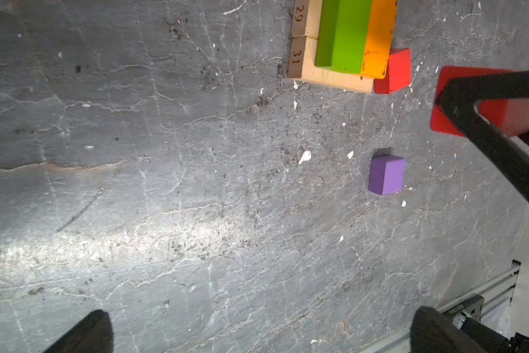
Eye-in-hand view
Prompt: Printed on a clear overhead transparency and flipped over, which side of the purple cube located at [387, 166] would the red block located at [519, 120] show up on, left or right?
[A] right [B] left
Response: [B] left

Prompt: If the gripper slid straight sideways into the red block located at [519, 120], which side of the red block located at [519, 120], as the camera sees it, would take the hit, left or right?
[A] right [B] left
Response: [B] left

